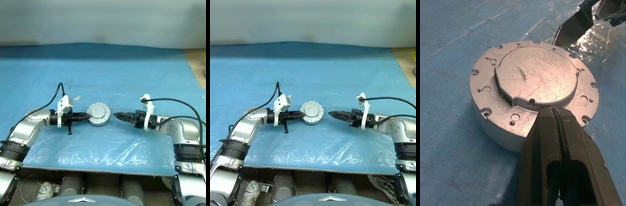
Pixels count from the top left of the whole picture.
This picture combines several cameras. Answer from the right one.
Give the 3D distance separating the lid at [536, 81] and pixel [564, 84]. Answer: 1.9 cm.
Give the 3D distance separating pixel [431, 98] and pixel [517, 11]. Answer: 19.7 cm.
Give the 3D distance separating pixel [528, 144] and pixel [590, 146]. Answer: 2.4 cm.
